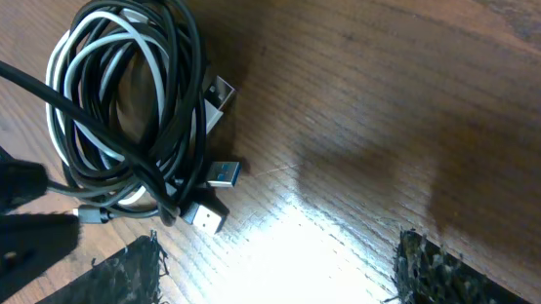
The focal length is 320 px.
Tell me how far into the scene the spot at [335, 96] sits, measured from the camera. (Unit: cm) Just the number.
12.5
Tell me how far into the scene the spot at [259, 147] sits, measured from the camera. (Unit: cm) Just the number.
14.2
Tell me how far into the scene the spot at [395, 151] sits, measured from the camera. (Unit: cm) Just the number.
11.5
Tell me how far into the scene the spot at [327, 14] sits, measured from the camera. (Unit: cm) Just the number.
12.5
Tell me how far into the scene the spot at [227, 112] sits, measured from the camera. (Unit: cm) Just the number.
15.0
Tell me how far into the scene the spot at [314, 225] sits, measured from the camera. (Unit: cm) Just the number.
13.1
